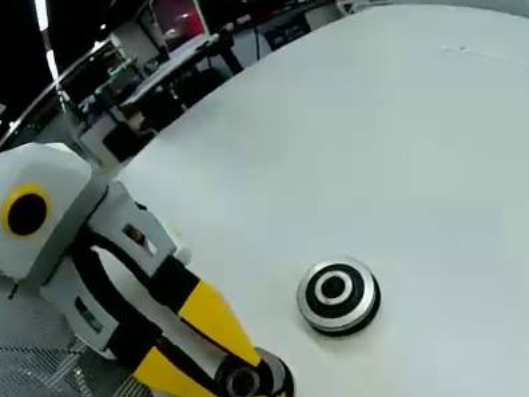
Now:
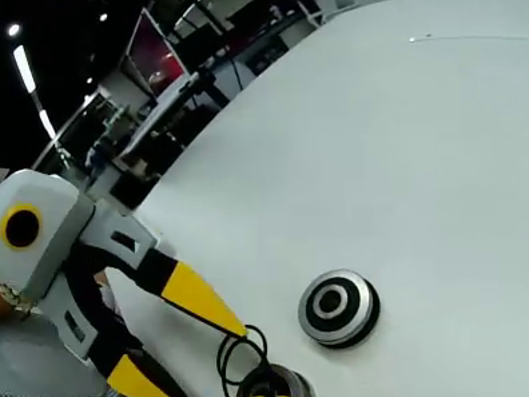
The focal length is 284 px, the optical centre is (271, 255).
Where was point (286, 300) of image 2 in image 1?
[282, 278]
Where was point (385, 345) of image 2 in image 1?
[381, 340]
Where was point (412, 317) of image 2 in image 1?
[410, 317]
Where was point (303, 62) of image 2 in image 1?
[325, 46]
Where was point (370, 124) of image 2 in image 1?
[389, 120]
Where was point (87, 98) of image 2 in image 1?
[97, 44]
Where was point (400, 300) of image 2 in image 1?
[400, 297]
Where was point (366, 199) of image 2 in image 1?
[377, 192]
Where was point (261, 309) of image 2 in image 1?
[254, 284]
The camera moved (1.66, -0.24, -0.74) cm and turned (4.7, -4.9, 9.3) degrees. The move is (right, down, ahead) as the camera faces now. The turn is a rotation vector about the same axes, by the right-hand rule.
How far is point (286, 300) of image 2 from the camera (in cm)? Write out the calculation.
Same point in image 1: (282, 278)
Lens distortion: small
With the camera's turn undone = (282, 278) rotated by (-4.7, 4.9, -9.3) degrees = (312, 298)
Disparity in x = 312 − 286 = 26 px
Pixels from centre = 312 − 271 = 41 px
Depth = (focal length × move right − pixels from centre × move ahead) / disparity = (284 × 1.66 − 41 × (-0.74)) / 26 = (471.44 − (-30.34)) / 26 = 501.78 / 26 = 19.3 cm
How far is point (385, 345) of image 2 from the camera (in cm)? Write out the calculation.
Same point in image 1: (381, 340)
Lens distortion: too large to triangulate
Depth ≈ 13.3 cm
